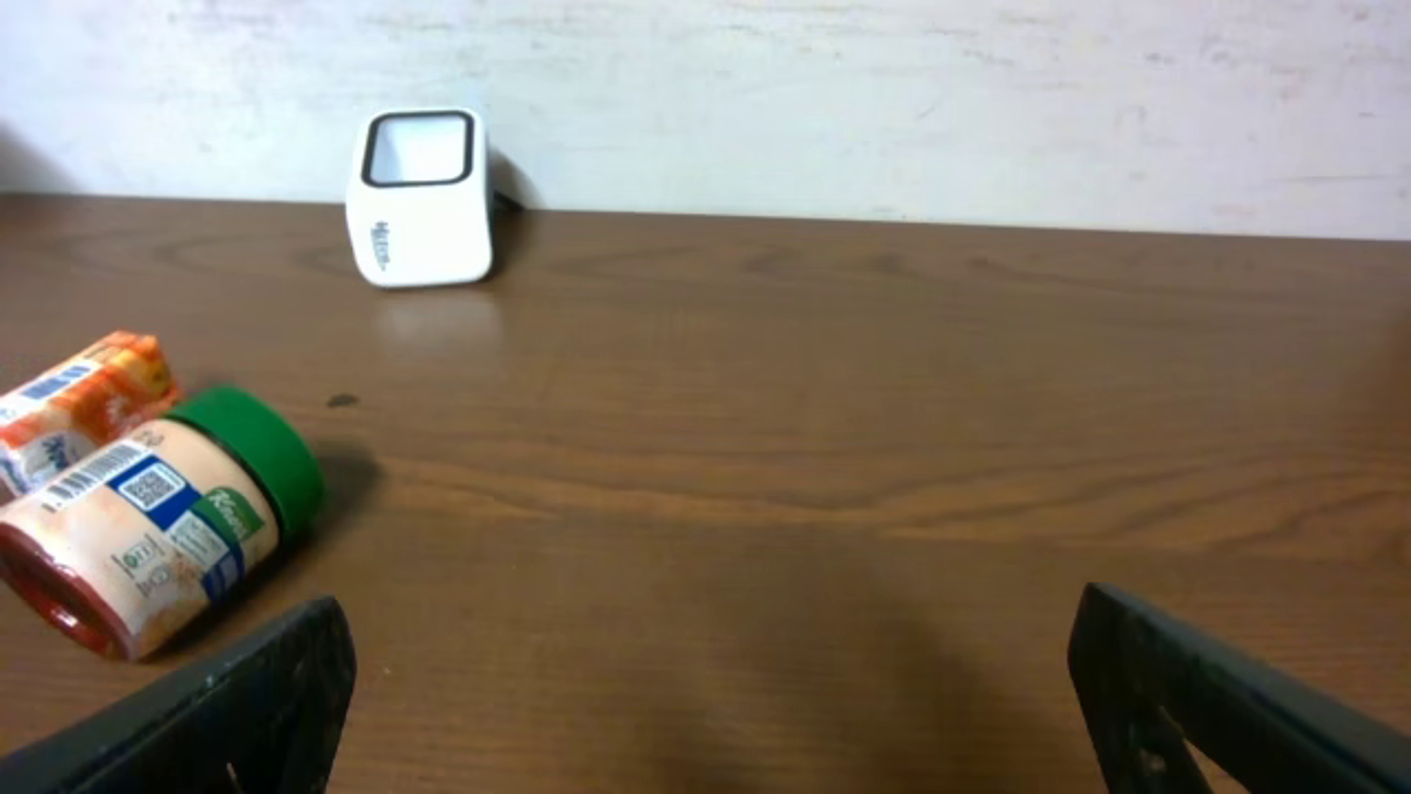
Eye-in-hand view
[request] Jaw opening for the scanner near (419, 197)? Tell me briefly.
[reply] The scanner near (419, 197): about 0.088 m.
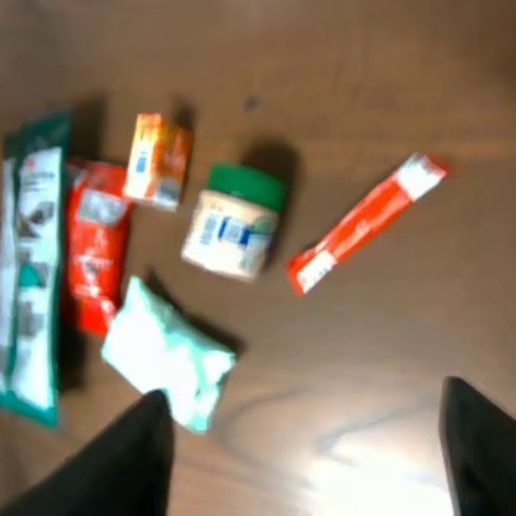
[request] Jaw opening for the stick sachet near (363, 220)? Tell me briefly.
[reply] The stick sachet near (363, 220): about 0.029 m.
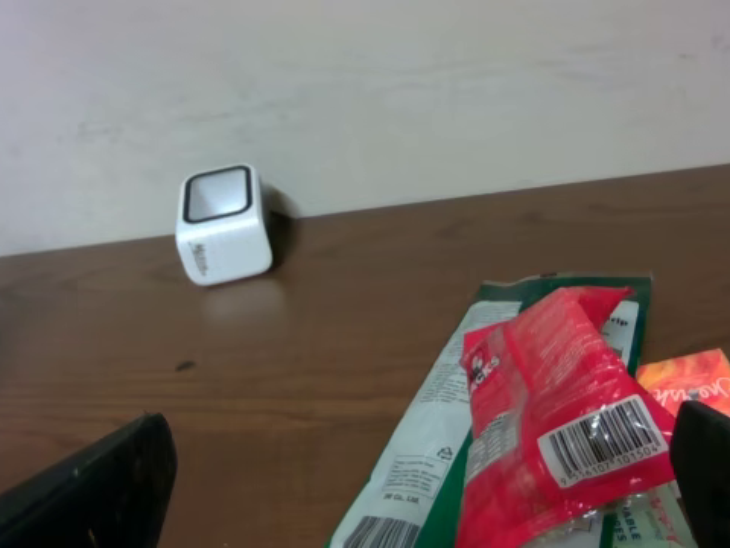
[request] Jaw opening for the white scanner near (222, 227)? Tell me briefly.
[reply] The white scanner near (222, 227): about 0.091 m.
